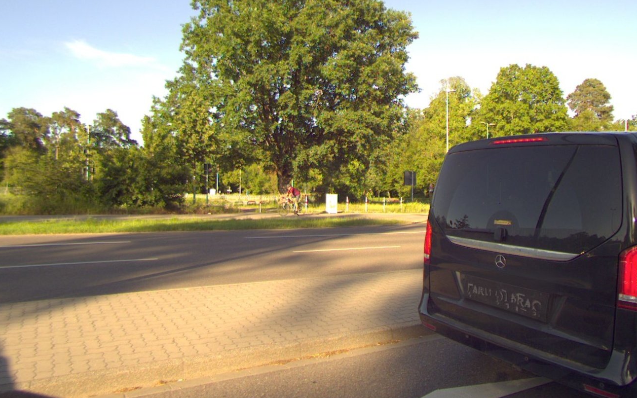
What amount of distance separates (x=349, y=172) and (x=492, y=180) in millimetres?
42615

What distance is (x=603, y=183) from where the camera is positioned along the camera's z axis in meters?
2.79

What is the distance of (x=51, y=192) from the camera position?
22990 mm

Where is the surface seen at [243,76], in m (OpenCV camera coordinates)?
(-5.24, -8.24, 33.80)

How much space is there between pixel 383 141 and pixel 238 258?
29.7 m

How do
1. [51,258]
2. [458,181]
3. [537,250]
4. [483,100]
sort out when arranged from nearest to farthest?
[537,250] → [458,181] → [51,258] → [483,100]

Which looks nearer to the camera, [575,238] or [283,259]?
[575,238]

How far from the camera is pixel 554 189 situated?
2862mm

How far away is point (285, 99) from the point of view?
33918 mm

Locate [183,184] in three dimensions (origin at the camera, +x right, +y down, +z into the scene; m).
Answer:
(-7.01, -0.72, 25.38)

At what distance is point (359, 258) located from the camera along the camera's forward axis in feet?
31.0

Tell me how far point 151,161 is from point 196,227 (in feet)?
30.8

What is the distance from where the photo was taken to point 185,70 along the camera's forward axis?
133ft

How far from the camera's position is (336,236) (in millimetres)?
13546

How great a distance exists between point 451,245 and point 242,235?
10.2 m

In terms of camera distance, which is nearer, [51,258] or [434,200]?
[434,200]

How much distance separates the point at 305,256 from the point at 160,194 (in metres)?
16.7

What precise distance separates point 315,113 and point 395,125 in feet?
22.2

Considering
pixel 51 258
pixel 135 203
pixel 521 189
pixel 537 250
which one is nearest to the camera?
pixel 537 250

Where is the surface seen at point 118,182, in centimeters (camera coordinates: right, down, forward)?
(-977, -77, 2398)

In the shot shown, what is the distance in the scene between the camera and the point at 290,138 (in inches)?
1649

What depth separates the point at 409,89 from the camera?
40.6m

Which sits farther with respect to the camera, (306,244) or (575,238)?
(306,244)
